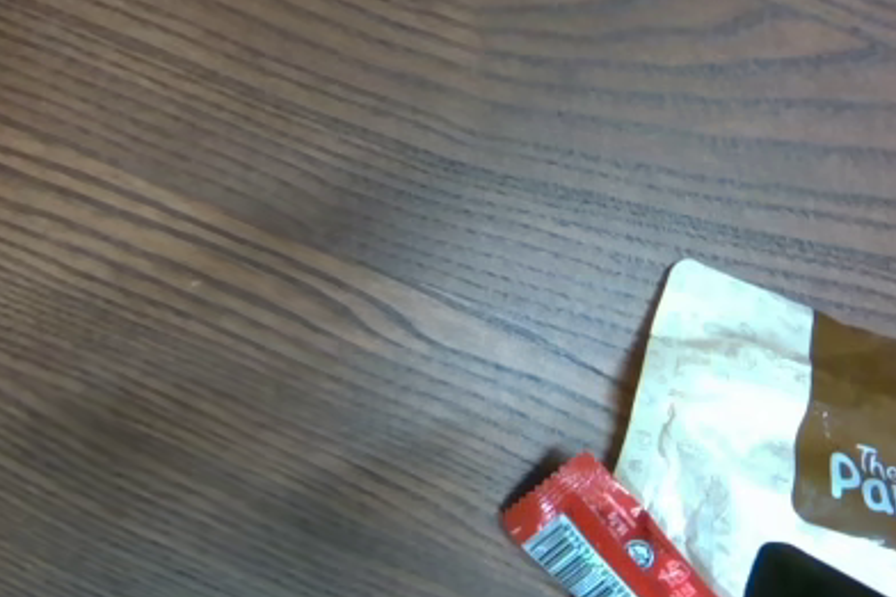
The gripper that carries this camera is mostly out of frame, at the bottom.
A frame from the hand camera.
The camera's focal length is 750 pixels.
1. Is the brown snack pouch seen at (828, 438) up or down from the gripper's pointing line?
Move the gripper down.
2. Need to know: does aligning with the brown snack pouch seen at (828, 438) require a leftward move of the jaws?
nope
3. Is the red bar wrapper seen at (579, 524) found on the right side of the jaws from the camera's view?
yep
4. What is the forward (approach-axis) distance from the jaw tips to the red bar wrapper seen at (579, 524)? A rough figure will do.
9 cm along the approach axis.
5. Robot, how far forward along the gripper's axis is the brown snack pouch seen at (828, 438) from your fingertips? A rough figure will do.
Roughly 10 cm ahead of the tips.
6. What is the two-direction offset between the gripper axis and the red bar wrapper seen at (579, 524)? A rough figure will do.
Move 7 cm right and 7 cm down.
